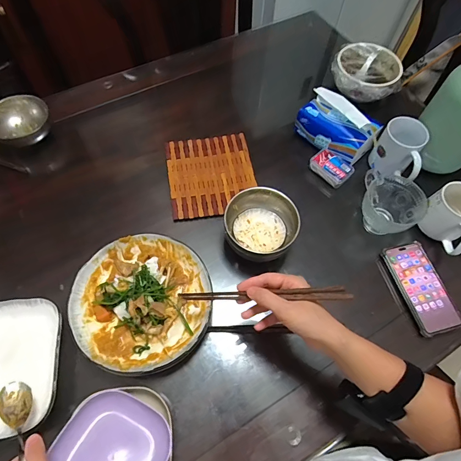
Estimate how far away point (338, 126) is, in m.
0.671
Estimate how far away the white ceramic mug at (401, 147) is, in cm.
69.7
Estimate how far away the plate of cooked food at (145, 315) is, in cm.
54.8
